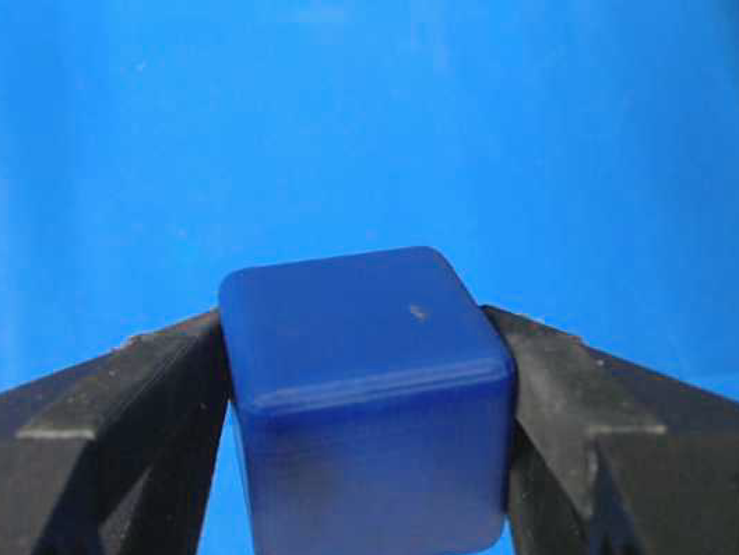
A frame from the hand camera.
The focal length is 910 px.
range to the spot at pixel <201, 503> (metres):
0.13
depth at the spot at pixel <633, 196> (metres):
0.49
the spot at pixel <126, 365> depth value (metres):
0.11
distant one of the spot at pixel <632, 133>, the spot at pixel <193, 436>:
spot at pixel <632, 133>
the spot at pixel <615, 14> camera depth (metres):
0.51
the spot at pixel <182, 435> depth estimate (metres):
0.13
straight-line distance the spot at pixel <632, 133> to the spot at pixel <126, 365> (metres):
0.43
